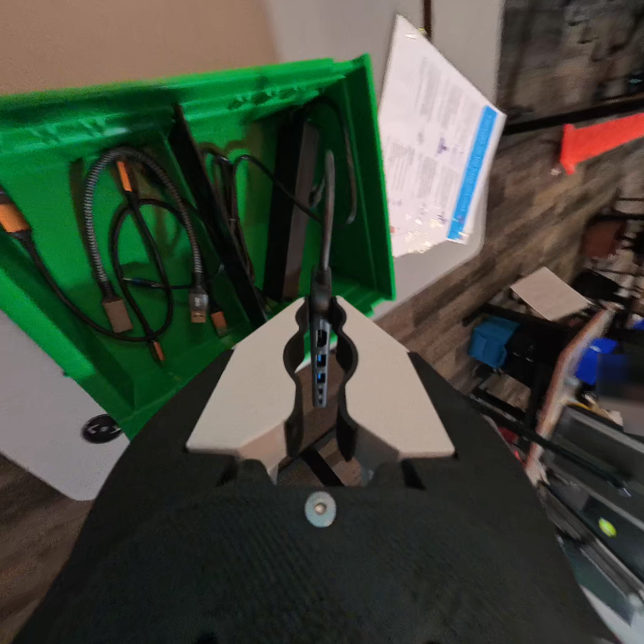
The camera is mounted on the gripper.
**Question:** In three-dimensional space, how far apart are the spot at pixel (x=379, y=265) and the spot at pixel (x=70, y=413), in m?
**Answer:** 0.337 metres

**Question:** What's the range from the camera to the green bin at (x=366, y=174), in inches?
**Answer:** 9.9 inches

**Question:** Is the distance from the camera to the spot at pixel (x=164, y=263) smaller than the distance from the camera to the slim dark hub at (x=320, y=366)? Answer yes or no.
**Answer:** No

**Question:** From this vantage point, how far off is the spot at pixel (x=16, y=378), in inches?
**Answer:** 8.8 inches

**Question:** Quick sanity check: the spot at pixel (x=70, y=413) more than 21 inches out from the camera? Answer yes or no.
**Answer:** No

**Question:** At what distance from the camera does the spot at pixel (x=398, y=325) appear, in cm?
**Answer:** 170.8 centimetres

